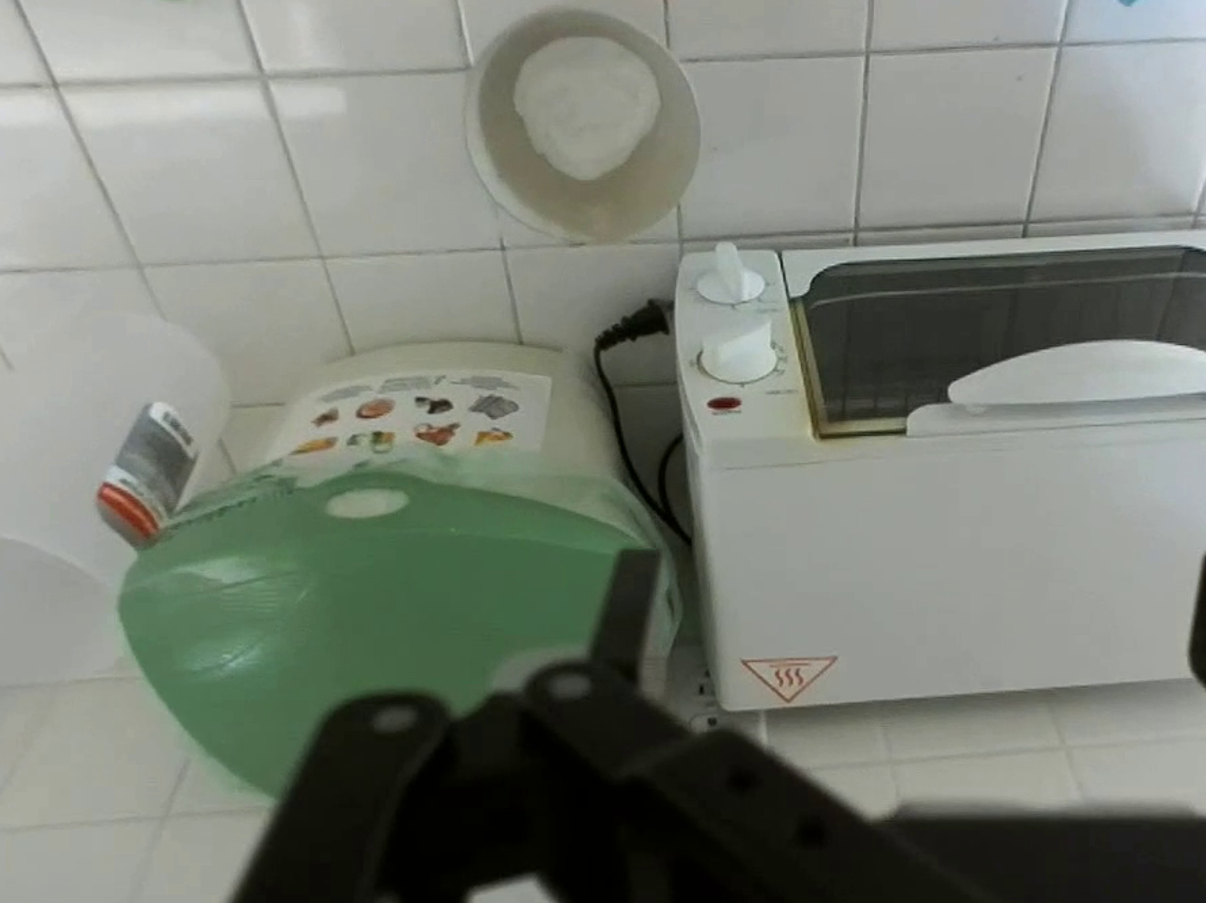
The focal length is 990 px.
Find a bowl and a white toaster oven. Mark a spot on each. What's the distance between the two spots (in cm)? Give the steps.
Bowl: at (675, 133), depth ≈ 52.7 cm
White toaster oven: at (1027, 555), depth ≈ 53.3 cm
Offset in the image plane ≈ 29.3 cm
Depth offset = 53.3 - 52.7 = 0.6 cm
Distance = sqrt(offset in the image plane^2 + depth offset^2) = sqrt(29.3^2 + 0.6^2) = 29.3 cm
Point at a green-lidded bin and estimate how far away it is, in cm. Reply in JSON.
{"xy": [392, 580], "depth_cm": 49.2}
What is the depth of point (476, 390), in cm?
59.0
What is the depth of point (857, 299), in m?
0.565
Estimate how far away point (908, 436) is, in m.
0.473
